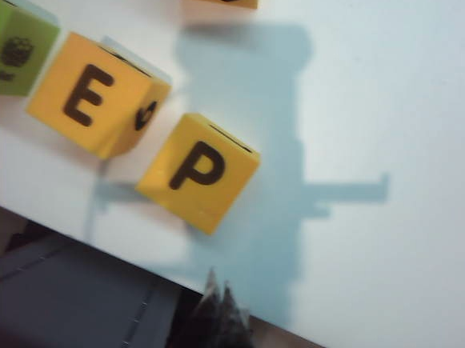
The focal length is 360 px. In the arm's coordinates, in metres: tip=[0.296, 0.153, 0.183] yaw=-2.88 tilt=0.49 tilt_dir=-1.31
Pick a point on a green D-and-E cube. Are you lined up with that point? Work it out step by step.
Green D-and-E cube: pixel (24, 36)
Going straight down, the gripper lands at: (243, 194)
Gap right in the image ≈ -0.127 m
Gap up in the image ≈ 0.095 m
Image right, in the arm's axes = (cos(yaw), sin(yaw)) = (cos(-2.88), sin(-2.88)) = (-0.966, -0.259)
Image up, in the arm's axes = (-sin(yaw), cos(yaw)) = (0.259, -0.966)
Move = gap right × image right + gap up × image up = -0.127 × (-0.966, -0.259) + 0.095 × (0.259, -0.966) = (0.147, -0.059) m
Target = tip + move = (0.296, 0.153) + (0.147, -0.059) = (0.443, 0.094) m
Length of the move = √(0.147² + (-0.059)²) = 0.158 m
Lined up (within 0.02 m)? 0.158 ≥ 0.02, so no
